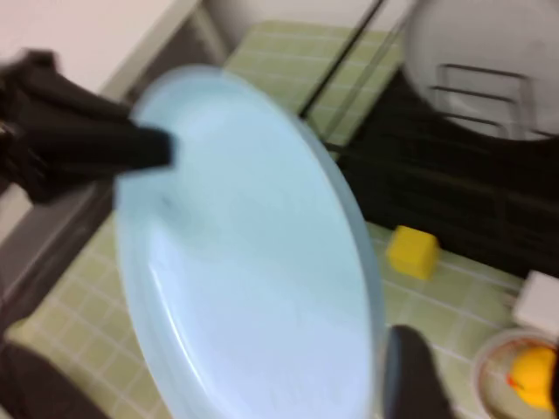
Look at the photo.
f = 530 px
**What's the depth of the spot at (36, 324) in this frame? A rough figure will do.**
72 cm.

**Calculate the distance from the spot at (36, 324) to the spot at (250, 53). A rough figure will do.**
52 cm.

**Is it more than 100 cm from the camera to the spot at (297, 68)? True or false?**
False.

